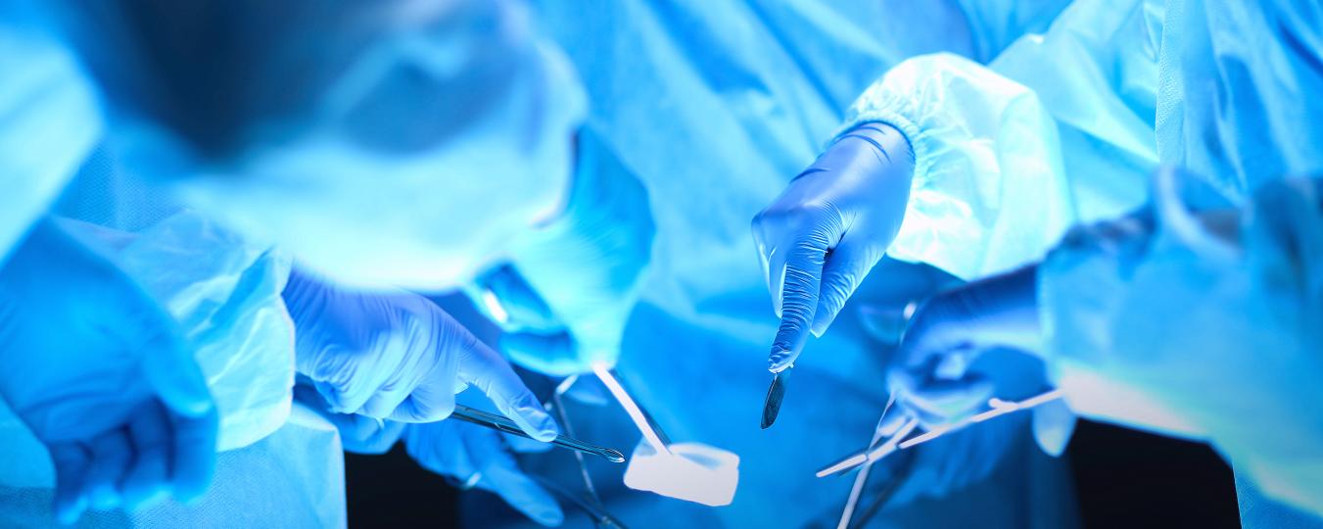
1. depth from camera for the blue latex glove @ (399, 358)
51.2 centimeters
2. depth from camera for the metal instrument @ (516, 431)
56.6 centimeters
3. Roughly how far is the metal instrument @ (516, 431) from the blue latex glove @ (399, 358) in the actual scene?
9.5 centimeters
